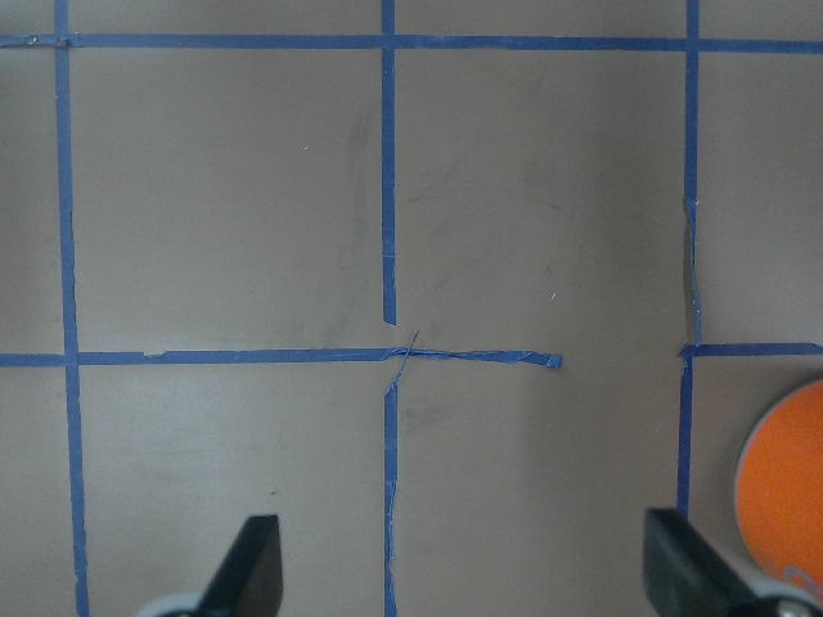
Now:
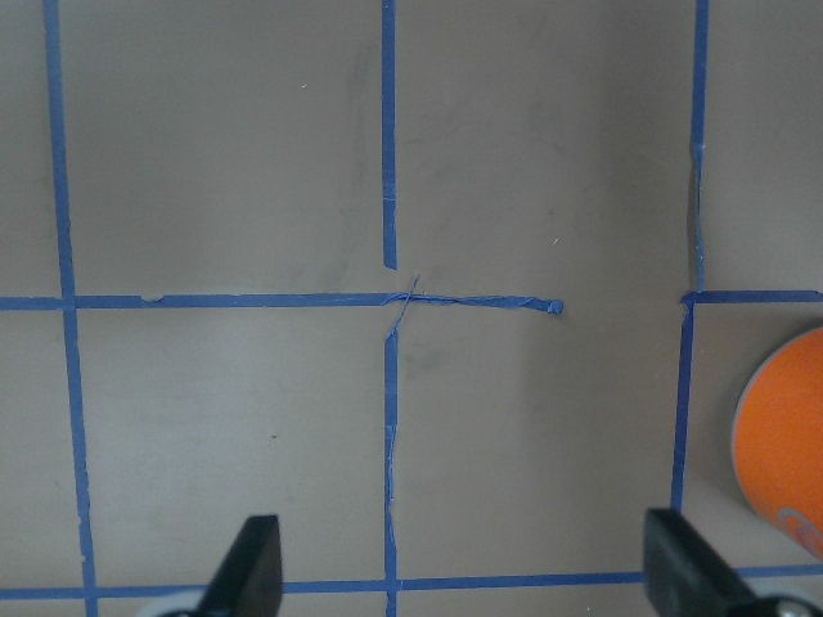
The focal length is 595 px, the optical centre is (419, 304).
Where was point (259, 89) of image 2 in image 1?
[262, 151]
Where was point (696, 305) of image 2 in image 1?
[694, 358]
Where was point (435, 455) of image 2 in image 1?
[435, 511]
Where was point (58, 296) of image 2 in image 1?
[61, 352]
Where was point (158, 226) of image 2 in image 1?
[162, 284]
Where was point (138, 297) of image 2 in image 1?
[140, 353]
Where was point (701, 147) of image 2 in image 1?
[694, 203]
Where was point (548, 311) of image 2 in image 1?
[547, 365]
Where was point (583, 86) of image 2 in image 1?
[577, 146]
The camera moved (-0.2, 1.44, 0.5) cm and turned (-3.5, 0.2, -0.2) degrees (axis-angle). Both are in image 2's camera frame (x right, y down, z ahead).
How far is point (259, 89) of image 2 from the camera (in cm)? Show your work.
Match in image 1: (262, 151)
Lens distortion: small
With the camera's turn undone = (262, 151) rotated by (3.5, -0.2, 0.2) degrees = (258, 111)
Shift in y = 111 - 89 = 22 px
Pixels from centre = 111 - 304 = -193 px
Depth = (focal length × move down - pixels from centre × move ahead) / shift = (595 × 1.44 - (-193) × 0.5) / 22 = (856.8 - (-96.5)) / 22 = 953.3 / 22 = 43.3 cm
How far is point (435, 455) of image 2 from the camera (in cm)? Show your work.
Match in image 1: (435, 511)
Lens distortion: small
With the camera's turn undone = (435, 511) rotated by (3.5, -0.2, 0.2) degrees = (432, 471)
Shift in y = 471 - 455 = 16 px
Pixels from centre = 471 - 304 = 167 px
Depth = (focal length × move down - pixels from centre × move ahead) / shift = (595 × 1.44 - 167 × 0.5) / 16 = (856.8 - 83.5) / 16 = 773.3 / 16 = 48.3 cm
